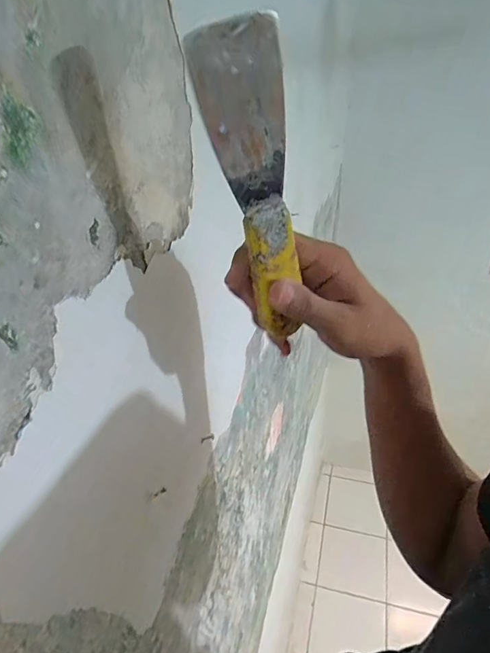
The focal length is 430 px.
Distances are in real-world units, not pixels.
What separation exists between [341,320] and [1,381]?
19.9 centimetres

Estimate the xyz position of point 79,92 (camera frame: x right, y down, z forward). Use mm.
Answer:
(-83, -117, 215)

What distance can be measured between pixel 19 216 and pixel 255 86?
12.3 cm

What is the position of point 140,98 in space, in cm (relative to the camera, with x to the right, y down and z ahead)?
(-6.4, -14.0, 26.5)

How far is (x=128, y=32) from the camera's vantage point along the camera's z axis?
0.804 feet

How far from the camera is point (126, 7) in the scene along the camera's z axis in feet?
0.79

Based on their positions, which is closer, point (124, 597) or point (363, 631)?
point (124, 597)

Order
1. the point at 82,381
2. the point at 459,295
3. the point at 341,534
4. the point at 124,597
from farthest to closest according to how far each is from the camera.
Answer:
the point at 341,534 > the point at 459,295 > the point at 124,597 > the point at 82,381

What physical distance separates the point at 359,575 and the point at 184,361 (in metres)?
2.01

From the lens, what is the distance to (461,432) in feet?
6.84

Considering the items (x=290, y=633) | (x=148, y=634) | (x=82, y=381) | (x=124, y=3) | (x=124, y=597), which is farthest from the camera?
(x=290, y=633)

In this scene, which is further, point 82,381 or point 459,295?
point 459,295

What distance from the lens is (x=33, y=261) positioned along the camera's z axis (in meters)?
0.20

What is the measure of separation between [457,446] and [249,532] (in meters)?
1.68

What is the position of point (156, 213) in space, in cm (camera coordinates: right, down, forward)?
(-6.4, -8.1, 31.0)

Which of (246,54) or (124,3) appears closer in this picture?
(246,54)

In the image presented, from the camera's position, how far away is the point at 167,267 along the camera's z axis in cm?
33.7

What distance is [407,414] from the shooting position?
0.36 m

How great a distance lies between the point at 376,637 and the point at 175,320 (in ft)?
6.54

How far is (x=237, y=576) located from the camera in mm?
749

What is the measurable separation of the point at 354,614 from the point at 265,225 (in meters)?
2.12

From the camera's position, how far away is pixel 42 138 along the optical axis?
0.20 metres

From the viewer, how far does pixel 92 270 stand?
24.7cm
